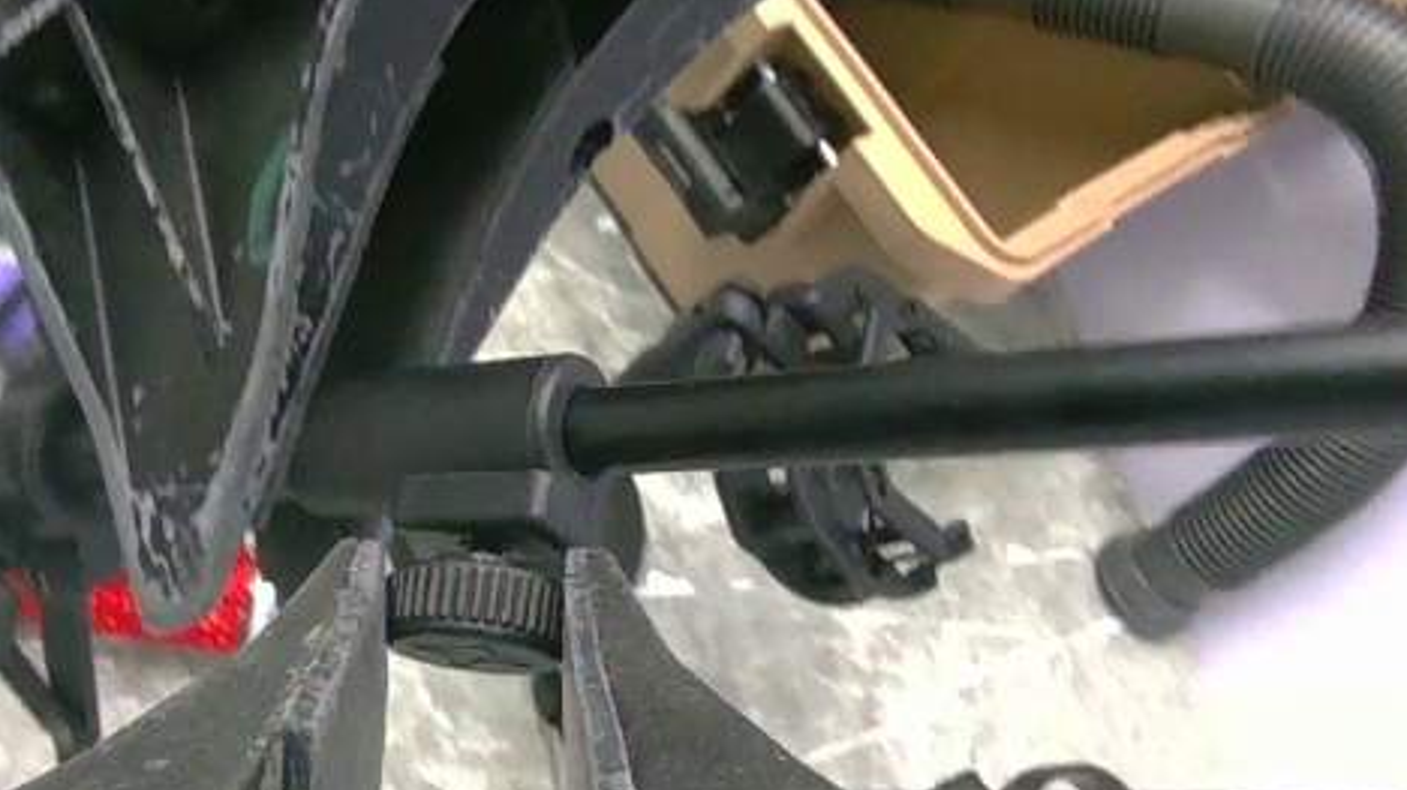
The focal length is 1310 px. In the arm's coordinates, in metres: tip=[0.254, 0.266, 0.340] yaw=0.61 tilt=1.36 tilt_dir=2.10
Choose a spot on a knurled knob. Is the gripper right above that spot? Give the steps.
Knurled knob: at (473, 605)
Spot straight below the gripper: (475, 581)
Gap right in the image ≈ -0.002 m
Gap up in the image ≈ -0.005 m
Image right, in the arm's axes = (cos(yaw), sin(yaw)) = (cos(0.61), sin(0.61)) = (0.820, 0.573)
Image up, in the arm's axes = (-sin(yaw), cos(yaw)) = (-0.573, 0.820)
Move = gap right * image right + gap up * image up = -0.002 * (0.820, 0.573) + (-0.005) * (-0.573, 0.820) = (0.001, -0.005) m
Target = tip + move = (0.254, 0.266) + (0.001, -0.005) = (0.255, 0.261) m
Distance to move = sqrt(0.001^2 + (-0.005)^2) = 0.005 m
Lined up (within 0.02 m)? 0.005 < 0.02, so yes
